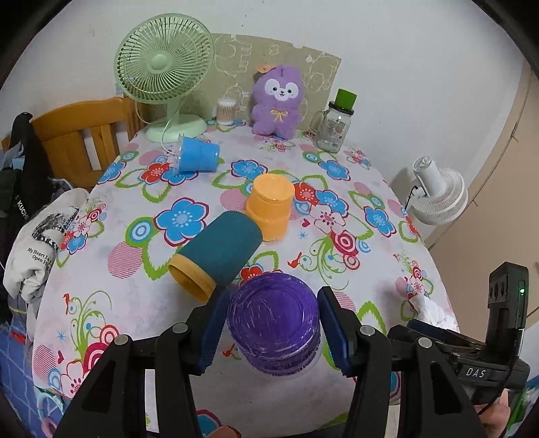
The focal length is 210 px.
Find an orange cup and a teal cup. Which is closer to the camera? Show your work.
Orange cup: pixel (271, 209), depth ~ 24.7 cm
Teal cup: pixel (219, 255), depth ~ 20.5 cm
Comparison: 20.5 < 24.7
Closer: teal cup
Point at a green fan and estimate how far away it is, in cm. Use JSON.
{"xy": [165, 70], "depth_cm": 26.7}
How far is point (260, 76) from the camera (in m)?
0.47
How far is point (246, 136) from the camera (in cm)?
50.8
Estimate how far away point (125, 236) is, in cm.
25.0
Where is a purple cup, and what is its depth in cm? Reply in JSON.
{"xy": [274, 323], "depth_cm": 9.8}
